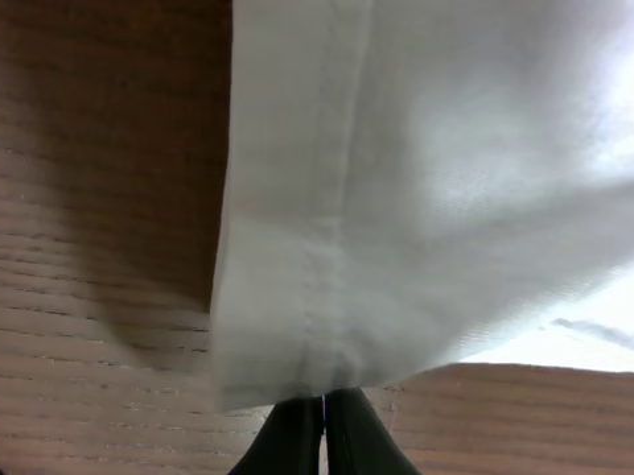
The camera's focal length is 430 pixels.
Which one is less deep in the scene, the hem at 295,265 or the surface at 573,425?
hem at 295,265
What distance separates the surface at 155,370 from the camera? (Unit: centimetres) Leave out the unit.
9.5
How much distance separates the camera from the surface at 49,217? (Unit: centimetres) Leave out the unit.
7.5
Please verify whether the lens is less than 13 centimeters from the surface at 243,385. Yes or no?
Yes.
depth check: the surface at 17,44 beyond the surface at 21,370? Yes or no?
No.
What's the z-distance of the surface at 418,227 from the camera? (Unit: centimetres) Leave out the unit.
8.2
The surface at 573,425 is how far from the hem at 295,265? (Unit: centimetres) Leave out the unit.
10.3
